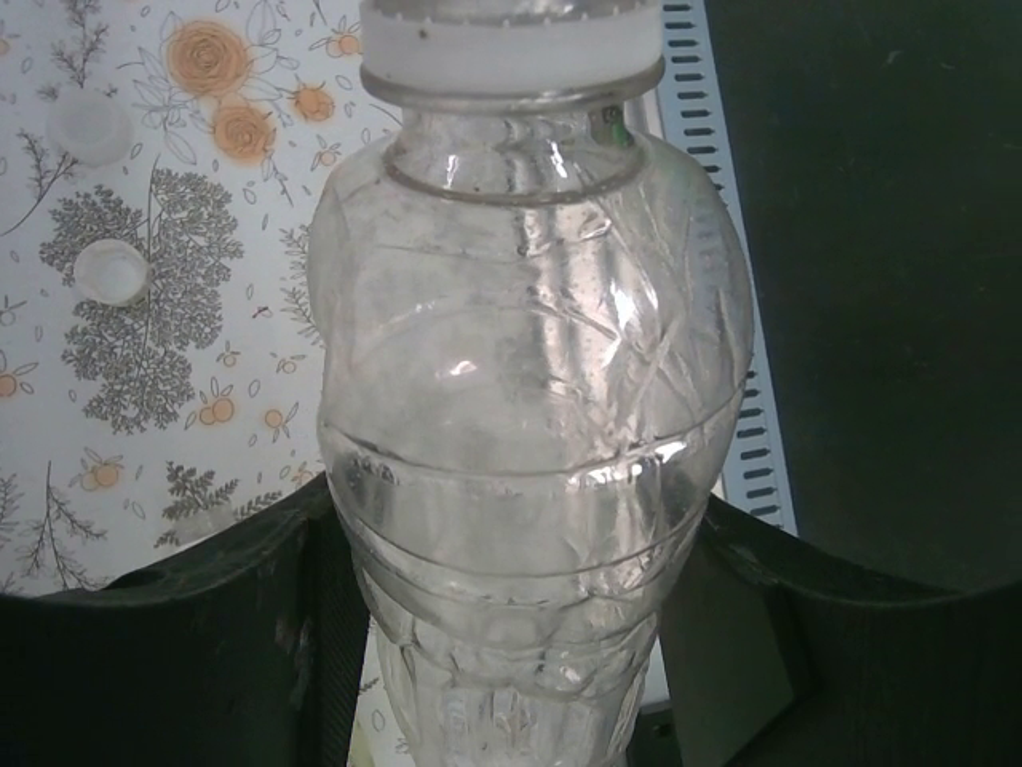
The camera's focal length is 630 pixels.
(1) Give your best guess for how wide the white cap at [90, 127] is. (in centimeters) Reply in plain English.
Solution: The breadth of the white cap at [90, 127] is about 4.0 cm.
